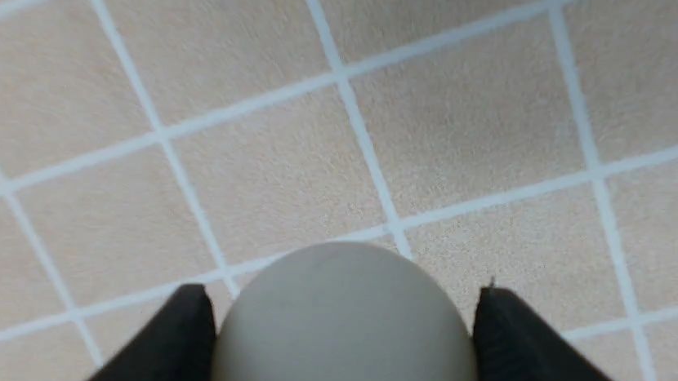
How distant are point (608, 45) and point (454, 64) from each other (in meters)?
0.032

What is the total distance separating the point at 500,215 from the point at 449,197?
0.013 meters

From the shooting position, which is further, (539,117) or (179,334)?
(539,117)

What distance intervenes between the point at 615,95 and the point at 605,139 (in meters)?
0.011

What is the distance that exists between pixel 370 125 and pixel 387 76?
13 millimetres

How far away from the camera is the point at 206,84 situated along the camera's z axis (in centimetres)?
17.6

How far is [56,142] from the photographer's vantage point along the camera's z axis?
190mm

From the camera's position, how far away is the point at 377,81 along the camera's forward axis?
0.554 ft

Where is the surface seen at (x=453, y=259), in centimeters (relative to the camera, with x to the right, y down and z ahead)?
(2.9, 1.7, 18.6)

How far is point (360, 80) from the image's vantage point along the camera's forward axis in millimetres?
170

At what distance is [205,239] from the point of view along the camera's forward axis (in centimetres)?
19.6

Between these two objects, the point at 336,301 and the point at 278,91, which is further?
the point at 278,91

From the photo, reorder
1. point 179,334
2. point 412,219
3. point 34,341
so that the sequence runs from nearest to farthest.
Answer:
point 179,334
point 412,219
point 34,341

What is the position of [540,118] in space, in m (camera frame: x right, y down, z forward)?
(0.045, -0.016, 0.167)

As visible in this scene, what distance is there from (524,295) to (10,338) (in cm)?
14.9

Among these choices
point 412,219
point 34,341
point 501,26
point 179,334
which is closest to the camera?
point 179,334

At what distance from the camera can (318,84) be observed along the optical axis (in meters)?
0.172

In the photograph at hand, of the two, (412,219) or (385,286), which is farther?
(412,219)

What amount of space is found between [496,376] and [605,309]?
0.092 meters

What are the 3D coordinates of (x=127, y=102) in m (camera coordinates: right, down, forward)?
(-0.053, -0.022, 0.182)

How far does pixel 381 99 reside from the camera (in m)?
0.171

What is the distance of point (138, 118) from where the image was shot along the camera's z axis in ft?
0.601

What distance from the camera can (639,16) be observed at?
154 mm
